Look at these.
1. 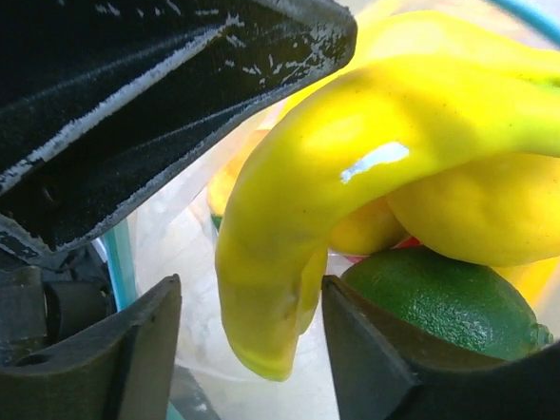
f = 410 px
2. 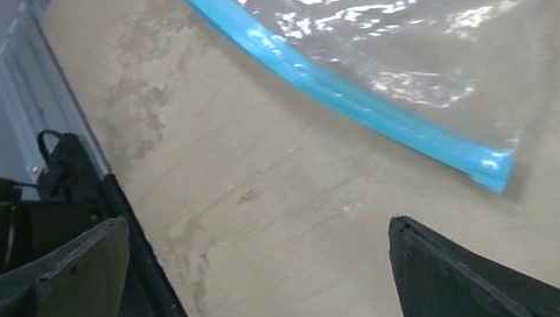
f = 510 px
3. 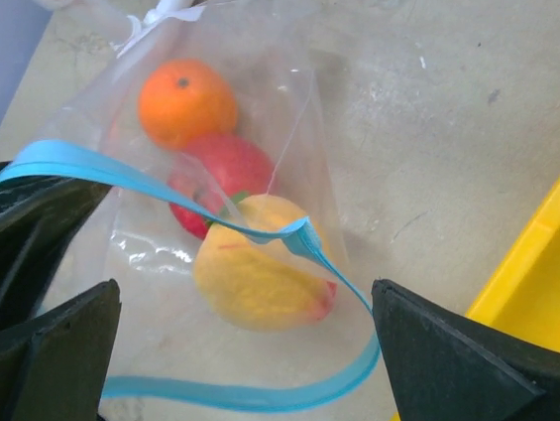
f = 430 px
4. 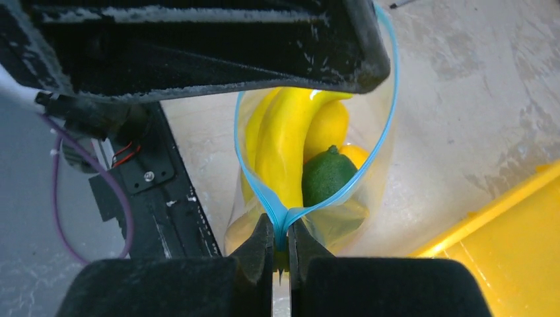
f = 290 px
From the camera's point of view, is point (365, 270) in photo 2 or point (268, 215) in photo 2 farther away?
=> point (268, 215) in photo 2
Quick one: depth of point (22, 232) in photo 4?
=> about 15.4 in
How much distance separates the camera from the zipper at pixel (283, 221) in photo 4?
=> about 4.4 in
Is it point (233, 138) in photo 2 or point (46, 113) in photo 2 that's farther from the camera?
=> point (46, 113) in photo 2
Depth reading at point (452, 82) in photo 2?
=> about 9.5 in
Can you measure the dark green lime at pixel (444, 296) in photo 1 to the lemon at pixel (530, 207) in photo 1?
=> about 1.7 in
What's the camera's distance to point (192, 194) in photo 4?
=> about 16.0 in
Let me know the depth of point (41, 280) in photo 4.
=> about 15.0 in
